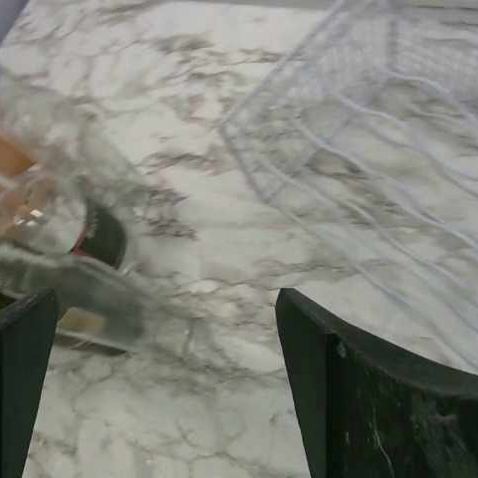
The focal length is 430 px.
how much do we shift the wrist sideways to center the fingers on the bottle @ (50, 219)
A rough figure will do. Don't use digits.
Eleven centimetres to the left.
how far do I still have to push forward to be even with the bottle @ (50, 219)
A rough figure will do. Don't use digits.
Eighteen centimetres.
